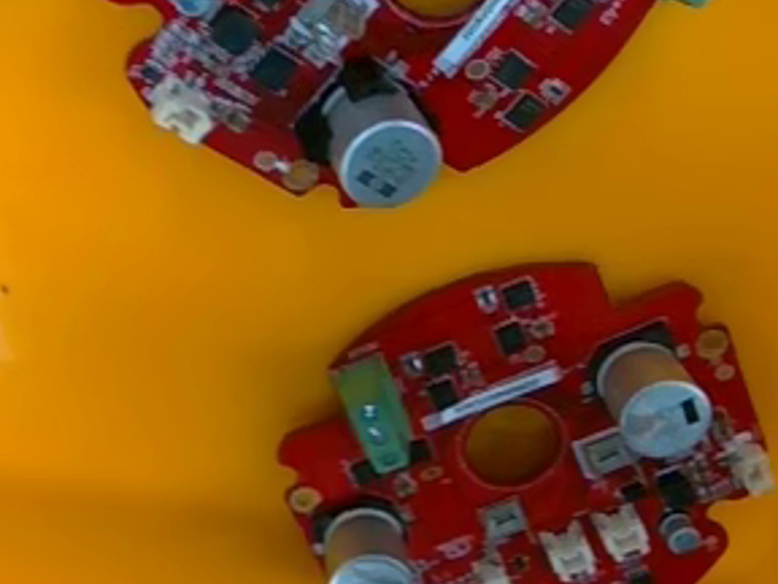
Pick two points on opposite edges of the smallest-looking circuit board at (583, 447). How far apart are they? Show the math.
Real size: about 9.2 cm
Opposite edges: (290, 506), (753, 413)
Size in pixels = sqrt((753 - 290)^2 + (506 - 413)^2) = 472 px
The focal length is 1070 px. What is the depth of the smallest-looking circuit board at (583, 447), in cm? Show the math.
Distance = focal length * real size / size in pixels = 1070 * 9.2 / 472 = 20.9 cm
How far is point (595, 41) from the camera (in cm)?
17.2
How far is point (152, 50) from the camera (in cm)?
16.1
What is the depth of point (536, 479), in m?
0.211
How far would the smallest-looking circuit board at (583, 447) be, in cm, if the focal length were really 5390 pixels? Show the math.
Distance = focal length * real size / size in pixels = 5390 * 9.2 / 472 = 105.1 cm
